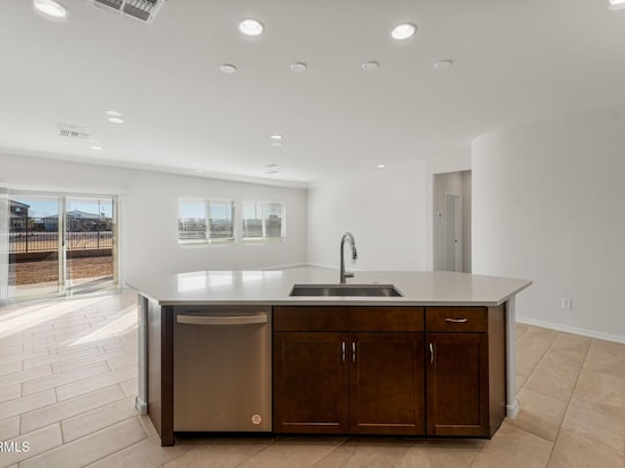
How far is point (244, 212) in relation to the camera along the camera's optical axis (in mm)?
8534

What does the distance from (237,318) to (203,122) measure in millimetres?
2970

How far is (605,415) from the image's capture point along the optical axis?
214 centimetres

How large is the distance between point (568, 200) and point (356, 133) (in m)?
2.76

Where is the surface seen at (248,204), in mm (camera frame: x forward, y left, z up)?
(8635, 1762, 823)

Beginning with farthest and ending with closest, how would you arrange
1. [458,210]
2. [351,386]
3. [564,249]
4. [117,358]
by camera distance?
[458,210] > [564,249] > [117,358] > [351,386]

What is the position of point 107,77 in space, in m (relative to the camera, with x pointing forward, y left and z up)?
(2.70, 1.78, 1.36)

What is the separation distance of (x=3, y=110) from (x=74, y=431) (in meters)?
3.52

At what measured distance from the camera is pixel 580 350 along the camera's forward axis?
323 centimetres

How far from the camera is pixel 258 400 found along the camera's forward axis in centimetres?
187

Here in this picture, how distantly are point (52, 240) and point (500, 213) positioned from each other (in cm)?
742

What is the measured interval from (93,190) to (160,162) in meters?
1.31

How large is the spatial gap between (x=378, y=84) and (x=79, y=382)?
3714 millimetres

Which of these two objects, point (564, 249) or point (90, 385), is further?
point (564, 249)

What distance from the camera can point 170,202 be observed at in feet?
23.1

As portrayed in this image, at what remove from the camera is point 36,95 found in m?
3.08

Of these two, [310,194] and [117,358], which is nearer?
[117,358]

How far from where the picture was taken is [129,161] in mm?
6157

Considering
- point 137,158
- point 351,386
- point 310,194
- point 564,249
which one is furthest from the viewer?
point 310,194

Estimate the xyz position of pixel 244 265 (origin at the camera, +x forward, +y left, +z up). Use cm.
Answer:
(852, 186, -87)

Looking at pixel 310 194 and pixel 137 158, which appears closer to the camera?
pixel 137 158

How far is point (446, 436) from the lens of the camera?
1843 mm

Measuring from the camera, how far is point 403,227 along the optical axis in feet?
23.5
